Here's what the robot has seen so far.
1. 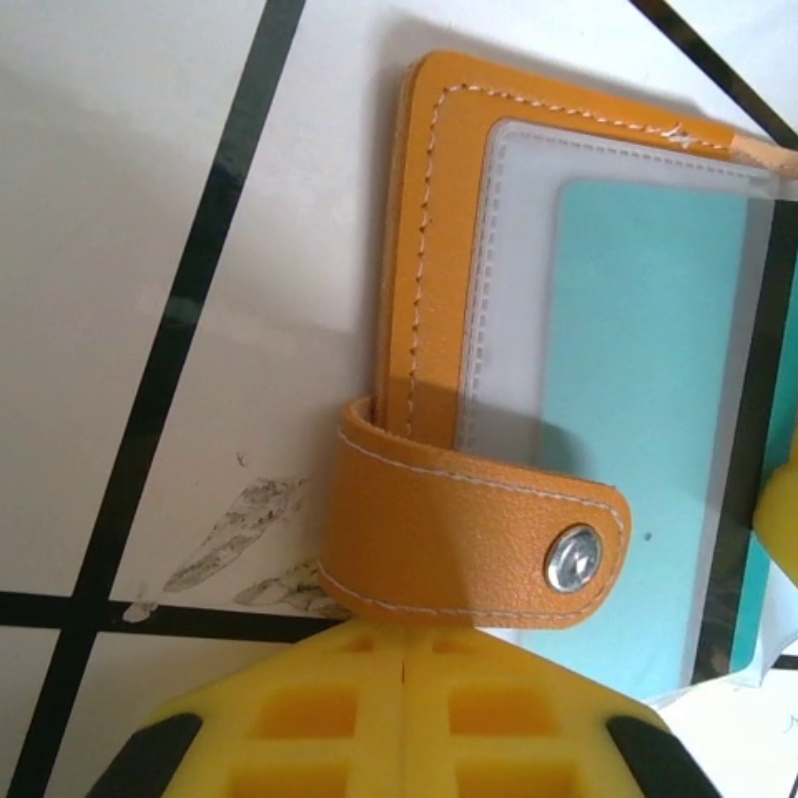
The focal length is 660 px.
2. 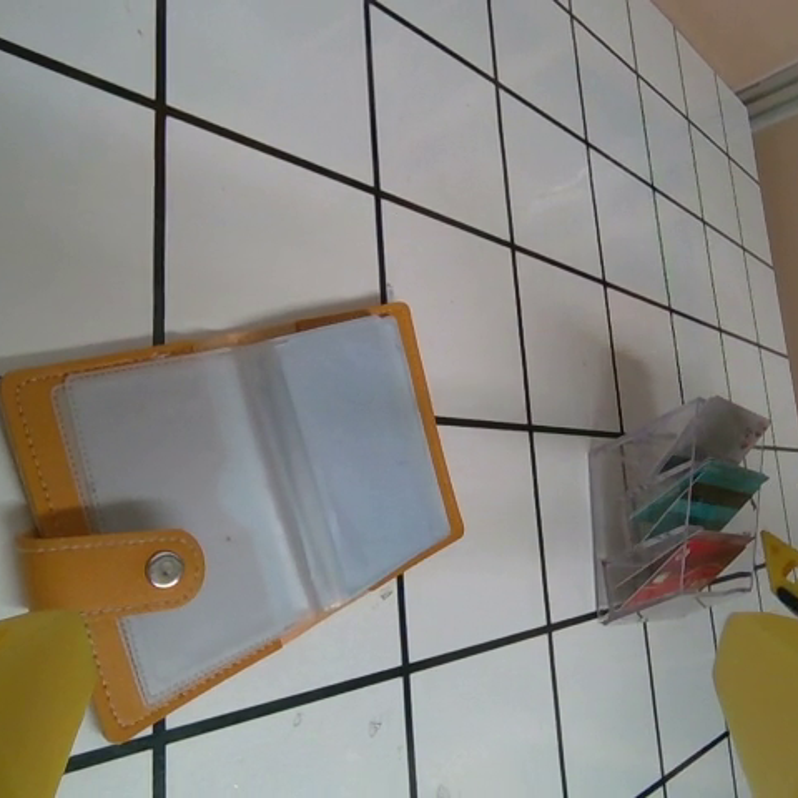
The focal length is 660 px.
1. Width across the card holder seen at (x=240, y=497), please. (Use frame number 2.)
10.4 cm or so.
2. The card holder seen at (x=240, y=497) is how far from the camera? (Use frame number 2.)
It's about 21.0 cm away.
